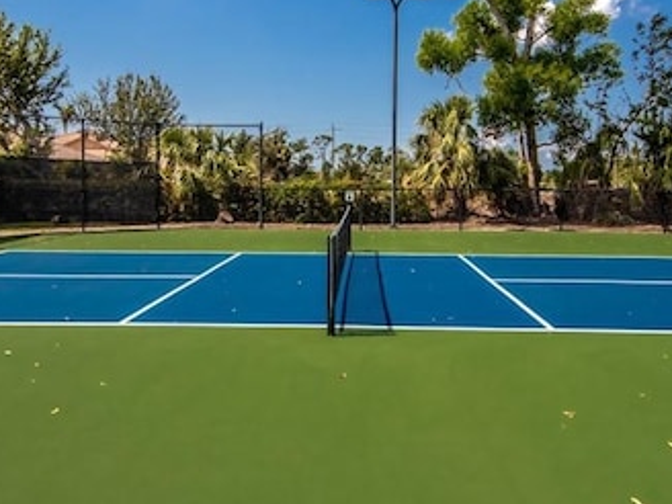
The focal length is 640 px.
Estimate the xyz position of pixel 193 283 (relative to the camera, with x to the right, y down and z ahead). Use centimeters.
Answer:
(-201, 42, 914)

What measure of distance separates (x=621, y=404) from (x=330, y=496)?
7.34ft

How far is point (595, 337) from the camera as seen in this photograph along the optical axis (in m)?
6.04

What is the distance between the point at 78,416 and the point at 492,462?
2455mm

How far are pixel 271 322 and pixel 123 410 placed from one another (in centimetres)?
259

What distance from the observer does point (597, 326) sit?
649 cm

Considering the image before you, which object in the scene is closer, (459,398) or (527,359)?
(459,398)

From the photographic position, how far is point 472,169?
1851 cm

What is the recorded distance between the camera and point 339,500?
2992 mm

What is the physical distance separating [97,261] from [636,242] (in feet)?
39.3

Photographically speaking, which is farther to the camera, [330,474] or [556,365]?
[556,365]

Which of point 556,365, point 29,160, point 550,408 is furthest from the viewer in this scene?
point 29,160

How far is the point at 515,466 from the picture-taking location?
10.9 feet

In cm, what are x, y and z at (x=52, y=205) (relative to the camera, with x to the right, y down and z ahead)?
(-782, -132, 1764)

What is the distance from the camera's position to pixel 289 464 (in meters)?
3.36

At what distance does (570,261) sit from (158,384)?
30.3ft

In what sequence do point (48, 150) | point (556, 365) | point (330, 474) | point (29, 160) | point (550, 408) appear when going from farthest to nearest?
point (48, 150) > point (29, 160) > point (556, 365) > point (550, 408) > point (330, 474)

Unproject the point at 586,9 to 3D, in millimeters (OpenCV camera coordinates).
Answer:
(7585, -7334, 18401)

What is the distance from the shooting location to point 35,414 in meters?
4.06

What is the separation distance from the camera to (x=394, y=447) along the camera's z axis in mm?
3580

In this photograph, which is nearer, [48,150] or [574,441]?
[574,441]

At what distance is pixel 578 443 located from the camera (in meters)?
3.61

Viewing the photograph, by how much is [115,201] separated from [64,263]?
24.1 feet
